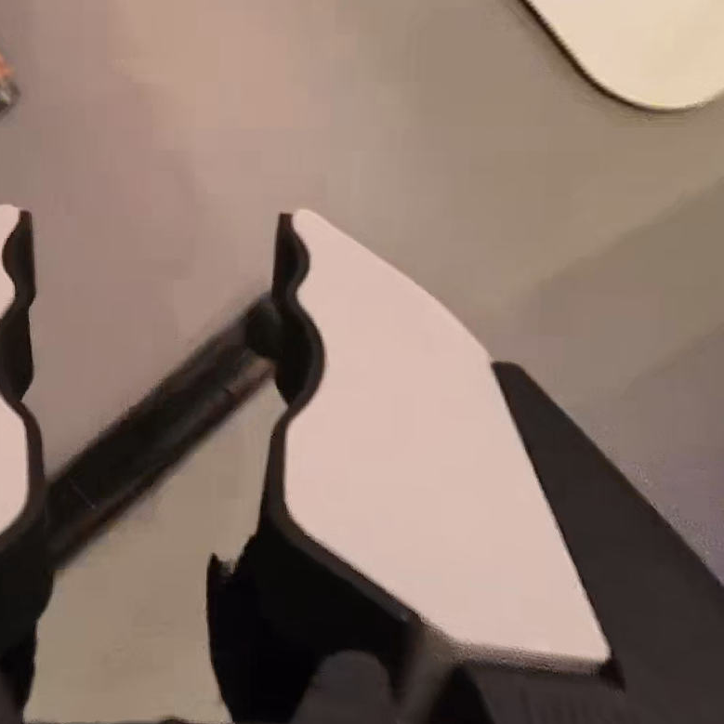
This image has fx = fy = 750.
| the surface at (145, 521) range from camera | 21 cm |
| the surface at (216, 326) camera distance | 22 cm |
| depth reading for the surface at (312, 562) | 7 cm |
| the surface at (312, 562) to the surface at (145, 521) dist | 15 cm |
| the surface at (148, 305) z-depth | 21 cm |
| farther of the surface at (652, 306) and the surface at (174, 199) | the surface at (652, 306) |
| the surface at (682, 524) depth (from camera) | 25 cm |
| distance from the surface at (682, 524) to the surface at (216, 326) | 14 cm |
